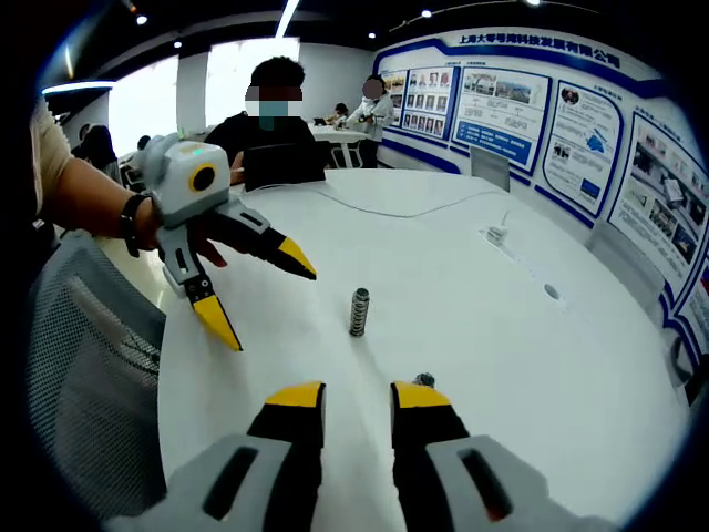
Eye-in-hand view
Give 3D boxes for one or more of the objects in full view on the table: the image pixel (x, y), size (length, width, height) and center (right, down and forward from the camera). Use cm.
metal spring: [360, 298], [1.3, 1.1, 5.7], [0.4, 4.8, 21.7] cm

